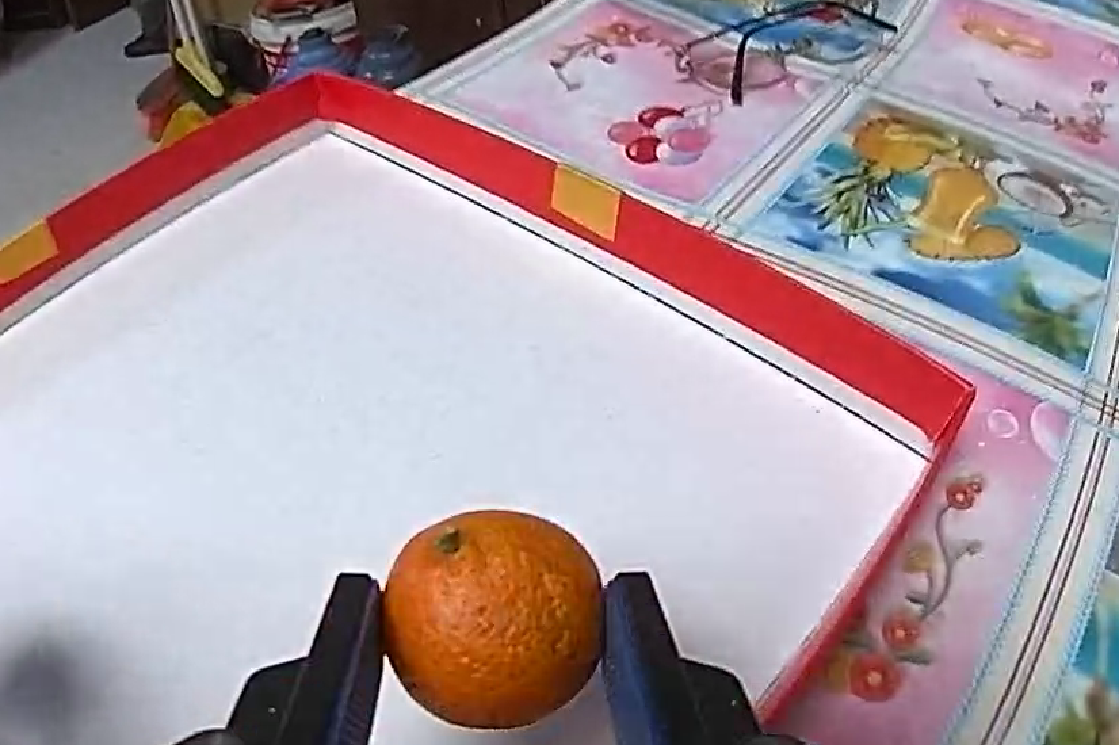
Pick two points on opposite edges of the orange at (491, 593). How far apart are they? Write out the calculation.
Physical span ≈ 3.2 cm
Endpoints: (491, 511), (491, 728)
Span in the image = 728 − 511 = 217 px
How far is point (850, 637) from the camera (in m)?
0.167
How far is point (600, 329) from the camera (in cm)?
23.2
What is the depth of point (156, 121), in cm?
209.1
